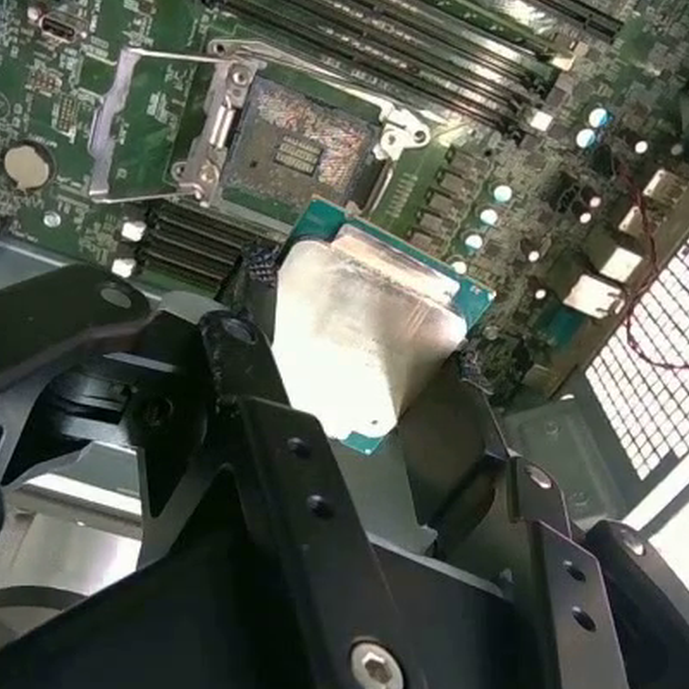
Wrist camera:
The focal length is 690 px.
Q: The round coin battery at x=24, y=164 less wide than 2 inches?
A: Yep.
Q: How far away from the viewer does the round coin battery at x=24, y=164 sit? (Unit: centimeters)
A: Roughly 30.8 centimeters.
